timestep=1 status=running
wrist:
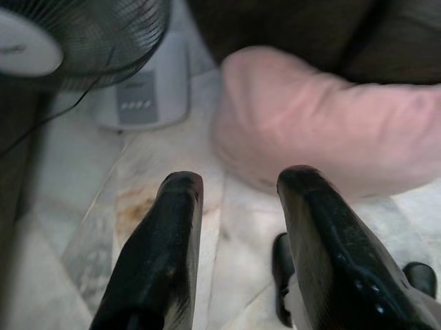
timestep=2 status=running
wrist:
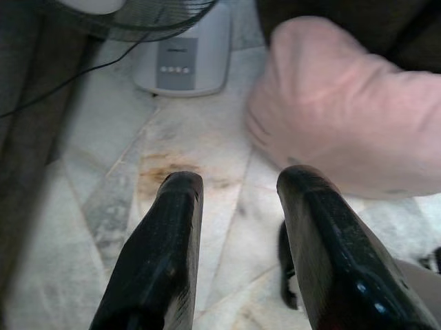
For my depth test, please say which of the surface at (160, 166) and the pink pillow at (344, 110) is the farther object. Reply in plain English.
That would be the surface at (160, 166).
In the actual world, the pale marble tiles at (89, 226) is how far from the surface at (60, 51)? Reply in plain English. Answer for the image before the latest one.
It comes to 0.496 meters.
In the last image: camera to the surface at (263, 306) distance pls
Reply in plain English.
Approximately 0.613 meters.
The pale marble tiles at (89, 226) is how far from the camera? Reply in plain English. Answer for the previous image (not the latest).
About 0.685 meters.
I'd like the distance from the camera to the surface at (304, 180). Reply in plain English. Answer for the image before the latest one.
It's roughly 0.084 meters from the lens.
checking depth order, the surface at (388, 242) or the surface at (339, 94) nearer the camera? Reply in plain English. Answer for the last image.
The surface at (339, 94), it seems.
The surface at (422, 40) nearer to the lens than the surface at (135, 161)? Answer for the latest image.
yes
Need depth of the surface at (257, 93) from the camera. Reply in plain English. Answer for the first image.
Roughly 0.369 meters from the viewpoint.
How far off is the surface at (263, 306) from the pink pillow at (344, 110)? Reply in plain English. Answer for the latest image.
roughly 0.461 meters
